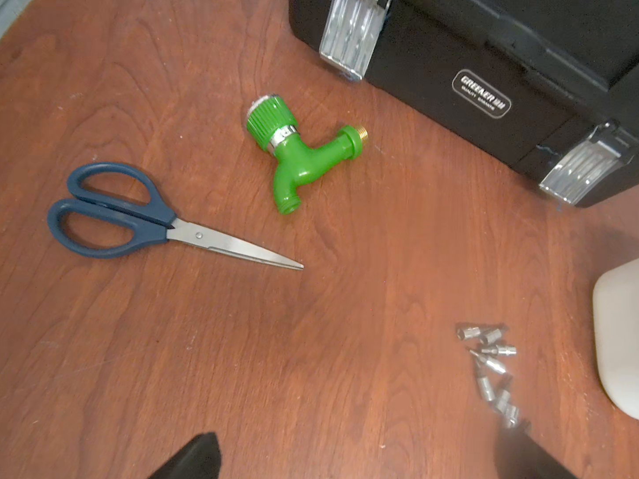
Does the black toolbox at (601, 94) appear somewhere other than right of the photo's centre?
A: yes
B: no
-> B
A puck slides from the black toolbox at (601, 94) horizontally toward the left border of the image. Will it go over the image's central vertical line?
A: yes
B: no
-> A
